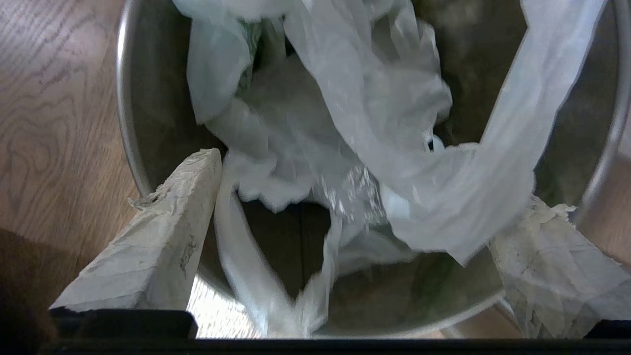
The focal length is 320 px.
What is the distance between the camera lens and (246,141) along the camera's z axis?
0.552 ft

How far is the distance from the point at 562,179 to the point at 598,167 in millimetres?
14

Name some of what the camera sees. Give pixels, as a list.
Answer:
- loose bag [345,124]

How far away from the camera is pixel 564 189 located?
5.82 inches

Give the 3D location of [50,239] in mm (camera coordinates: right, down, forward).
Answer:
(-352, 84, 419)

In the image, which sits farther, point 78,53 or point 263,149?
point 78,53

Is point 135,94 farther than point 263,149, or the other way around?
point 263,149

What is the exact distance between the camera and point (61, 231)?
1.371 ft

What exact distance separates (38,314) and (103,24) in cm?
40.2

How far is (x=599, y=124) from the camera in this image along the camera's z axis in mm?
136

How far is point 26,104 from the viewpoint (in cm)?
38.1

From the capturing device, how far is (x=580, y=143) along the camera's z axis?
14.3cm

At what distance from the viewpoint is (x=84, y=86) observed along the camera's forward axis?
383mm

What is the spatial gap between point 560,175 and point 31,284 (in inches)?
23.41

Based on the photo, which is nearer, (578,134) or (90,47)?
(578,134)

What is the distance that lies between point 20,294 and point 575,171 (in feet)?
2.023

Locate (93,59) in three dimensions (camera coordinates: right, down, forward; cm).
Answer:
(-26.5, -13.9, 37.8)

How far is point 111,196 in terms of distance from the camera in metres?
0.413
